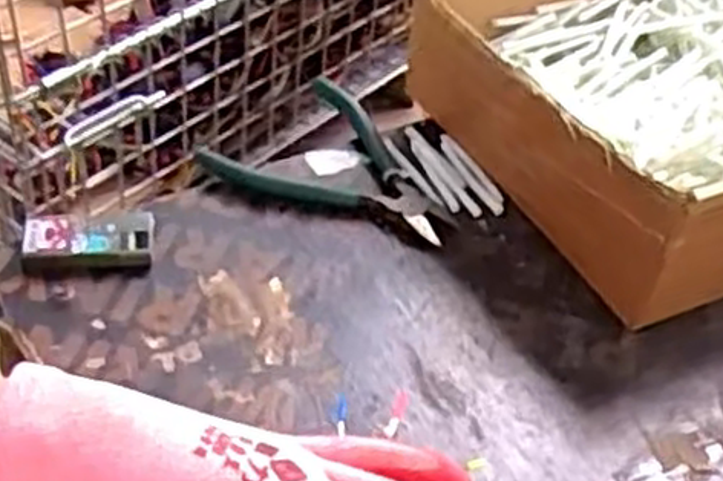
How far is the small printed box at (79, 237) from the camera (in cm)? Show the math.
Edge pixels: (20, 246), (154, 240)
Real size across the line of sight ≈ 7.1 cm
Size in pixels = sqrt((154 - 20)^2 + (246 - 240)^2) = 134 px
Focal length ≈ 1070 px
Depth = focal length * real size / size in pixels = 1070 * 7.1 / 134 = 56.7 cm
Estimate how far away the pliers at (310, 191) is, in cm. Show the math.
Edge pixels: (195, 151), (433, 212)
Real size across the line of sight ≈ 14.7 cm
Size in pixels = sqrt((433 - 195)^2 + (212 - 151)^2) = 246 px
Depth = focal length * real size / size in pixels = 1070 * 14.7 / 246 = 63.9 cm
